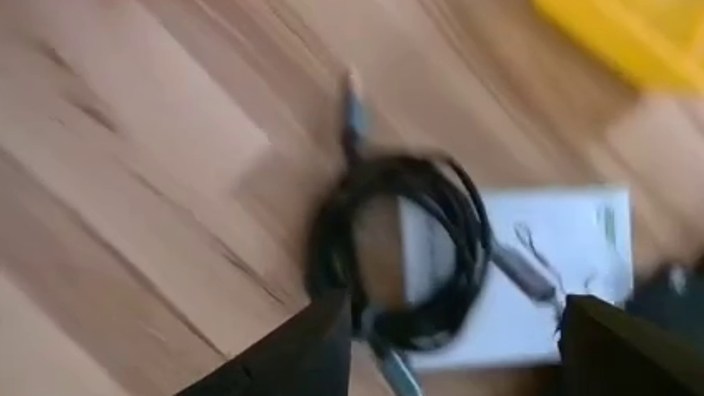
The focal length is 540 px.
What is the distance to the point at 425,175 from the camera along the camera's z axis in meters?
0.26

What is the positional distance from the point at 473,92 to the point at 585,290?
11.8 cm

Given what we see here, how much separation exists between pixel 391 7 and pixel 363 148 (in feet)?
0.25

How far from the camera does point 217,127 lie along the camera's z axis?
27.5 cm

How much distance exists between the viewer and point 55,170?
0.27 m

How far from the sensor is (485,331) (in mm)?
260

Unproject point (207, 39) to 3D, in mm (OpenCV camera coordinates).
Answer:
(-69, -77, 276)

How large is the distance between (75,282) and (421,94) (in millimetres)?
191

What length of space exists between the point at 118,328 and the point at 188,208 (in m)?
0.07

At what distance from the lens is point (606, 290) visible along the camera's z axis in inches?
10.29

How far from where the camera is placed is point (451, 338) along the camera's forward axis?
0.25 metres

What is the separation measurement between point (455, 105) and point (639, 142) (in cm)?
10.7

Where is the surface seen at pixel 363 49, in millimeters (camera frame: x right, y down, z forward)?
(7, -76, 281)

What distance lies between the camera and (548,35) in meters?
0.29

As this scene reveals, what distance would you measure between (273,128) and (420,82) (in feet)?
0.26

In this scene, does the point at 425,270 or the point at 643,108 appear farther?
the point at 643,108

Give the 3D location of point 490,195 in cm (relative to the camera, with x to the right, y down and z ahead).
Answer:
(6.9, -0.1, 26.4)

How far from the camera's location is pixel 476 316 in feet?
0.85

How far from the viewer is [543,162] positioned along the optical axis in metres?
0.28
